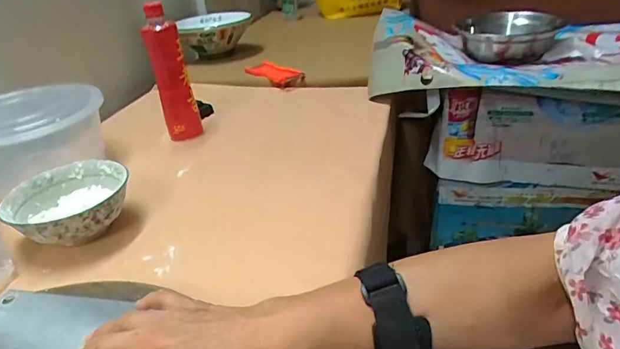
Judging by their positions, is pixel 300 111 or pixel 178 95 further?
pixel 300 111

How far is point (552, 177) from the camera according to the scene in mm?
834

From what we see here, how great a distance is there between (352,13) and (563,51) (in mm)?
682

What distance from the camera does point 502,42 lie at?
80.7cm

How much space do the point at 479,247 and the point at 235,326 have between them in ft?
0.553

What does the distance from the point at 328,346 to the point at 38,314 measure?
0.887 ft

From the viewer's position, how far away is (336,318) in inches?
10.39

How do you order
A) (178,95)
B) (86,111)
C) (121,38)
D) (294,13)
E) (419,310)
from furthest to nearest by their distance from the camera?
1. (294,13)
2. (121,38)
3. (178,95)
4. (86,111)
5. (419,310)

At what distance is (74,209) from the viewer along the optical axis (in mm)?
590

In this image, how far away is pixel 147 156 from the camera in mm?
872

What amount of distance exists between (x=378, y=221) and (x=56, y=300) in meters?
0.524

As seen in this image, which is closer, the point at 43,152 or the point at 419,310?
the point at 419,310

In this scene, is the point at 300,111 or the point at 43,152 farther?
the point at 300,111

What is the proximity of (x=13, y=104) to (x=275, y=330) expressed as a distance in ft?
2.102

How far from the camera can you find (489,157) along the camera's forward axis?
847mm

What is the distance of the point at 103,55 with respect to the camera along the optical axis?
108.1 cm

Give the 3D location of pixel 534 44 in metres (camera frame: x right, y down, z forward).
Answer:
(0.407, -0.235, 0.792)

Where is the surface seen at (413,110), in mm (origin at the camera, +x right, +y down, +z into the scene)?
(200, -124, 845)

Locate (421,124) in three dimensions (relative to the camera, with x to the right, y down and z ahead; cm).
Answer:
(22.5, -10.1, 88.0)

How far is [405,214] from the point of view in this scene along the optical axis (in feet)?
3.509

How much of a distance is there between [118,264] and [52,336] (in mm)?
152

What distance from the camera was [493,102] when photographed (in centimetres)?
77.9

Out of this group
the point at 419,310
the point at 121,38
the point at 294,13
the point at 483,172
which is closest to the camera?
the point at 419,310
